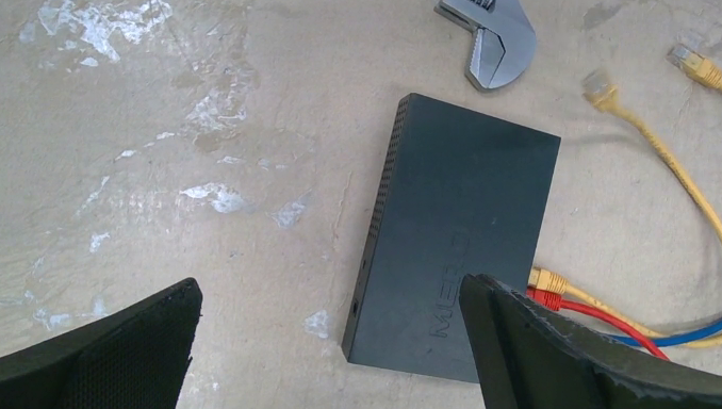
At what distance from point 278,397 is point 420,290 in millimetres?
109

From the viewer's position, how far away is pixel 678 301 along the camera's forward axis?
331mm

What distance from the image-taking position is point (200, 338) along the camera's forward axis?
0.875ft

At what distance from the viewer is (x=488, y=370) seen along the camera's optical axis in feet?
0.410

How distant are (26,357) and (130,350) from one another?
1.8cm

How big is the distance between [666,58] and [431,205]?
213mm

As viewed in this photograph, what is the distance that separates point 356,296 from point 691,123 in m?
0.275

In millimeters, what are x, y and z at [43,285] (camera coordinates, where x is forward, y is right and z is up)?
(249, -175, -45)

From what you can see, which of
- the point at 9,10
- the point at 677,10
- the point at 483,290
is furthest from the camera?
the point at 677,10

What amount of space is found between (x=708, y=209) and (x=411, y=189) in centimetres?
22.8

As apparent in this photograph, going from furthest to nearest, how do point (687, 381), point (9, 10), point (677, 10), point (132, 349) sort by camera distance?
point (677, 10) > point (9, 10) > point (132, 349) > point (687, 381)

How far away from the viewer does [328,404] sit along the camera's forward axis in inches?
11.14

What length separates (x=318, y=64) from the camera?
275 mm

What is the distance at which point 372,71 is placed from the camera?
0.922ft

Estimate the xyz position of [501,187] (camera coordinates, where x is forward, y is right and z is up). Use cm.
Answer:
(27.4, 8.4, 1.0)

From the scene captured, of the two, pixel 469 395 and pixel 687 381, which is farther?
pixel 469 395

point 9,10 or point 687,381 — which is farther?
point 9,10

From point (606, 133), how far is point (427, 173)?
0.475 feet

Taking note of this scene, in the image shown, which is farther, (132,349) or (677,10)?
(677,10)

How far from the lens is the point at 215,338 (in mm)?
268

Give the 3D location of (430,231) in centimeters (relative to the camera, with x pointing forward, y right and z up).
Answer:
(26.6, 4.1, -1.6)

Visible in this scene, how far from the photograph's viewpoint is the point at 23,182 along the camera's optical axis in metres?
0.246

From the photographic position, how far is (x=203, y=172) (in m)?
0.264
